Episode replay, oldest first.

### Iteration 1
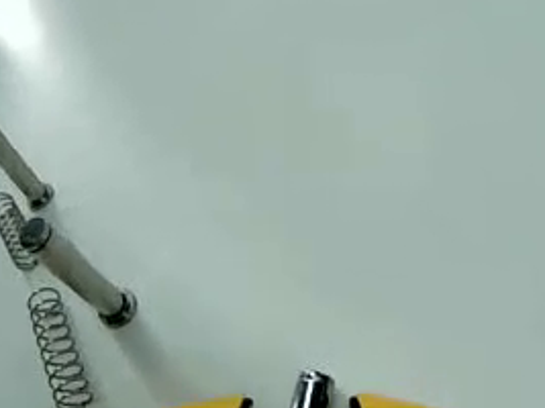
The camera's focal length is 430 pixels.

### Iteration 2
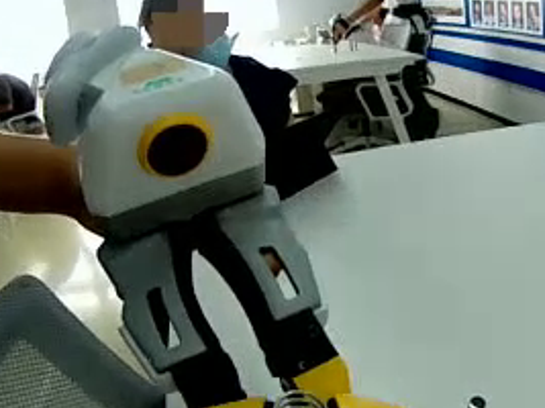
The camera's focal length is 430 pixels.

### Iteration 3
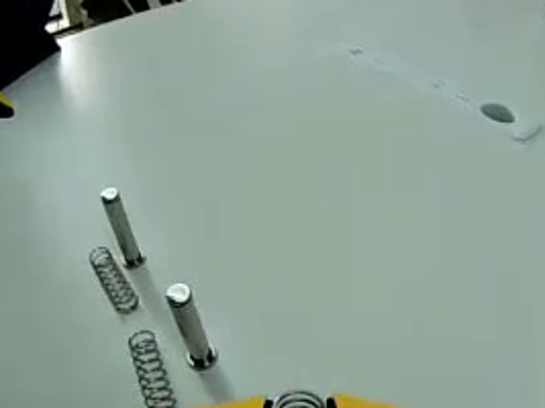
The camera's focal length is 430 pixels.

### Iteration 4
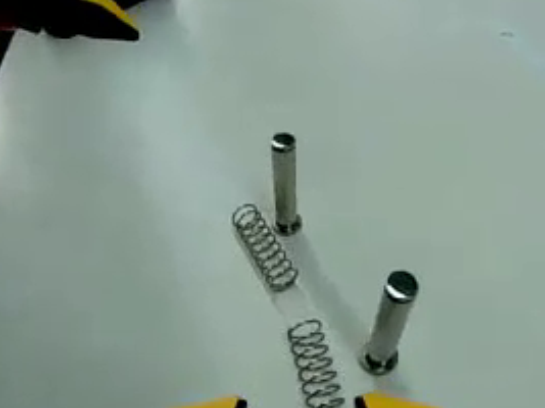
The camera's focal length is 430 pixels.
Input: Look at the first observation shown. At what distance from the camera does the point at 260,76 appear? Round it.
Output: approx. 23 cm
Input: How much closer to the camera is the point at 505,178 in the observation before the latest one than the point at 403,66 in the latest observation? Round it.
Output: 5 cm
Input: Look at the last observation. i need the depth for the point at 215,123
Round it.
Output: approx. 32 cm
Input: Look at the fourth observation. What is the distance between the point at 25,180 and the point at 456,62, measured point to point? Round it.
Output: approx. 40 cm
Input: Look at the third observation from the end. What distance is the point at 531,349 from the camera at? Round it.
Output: approx. 32 cm
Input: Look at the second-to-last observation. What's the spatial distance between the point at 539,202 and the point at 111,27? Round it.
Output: approx. 76 cm
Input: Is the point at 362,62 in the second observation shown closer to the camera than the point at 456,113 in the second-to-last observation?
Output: nope
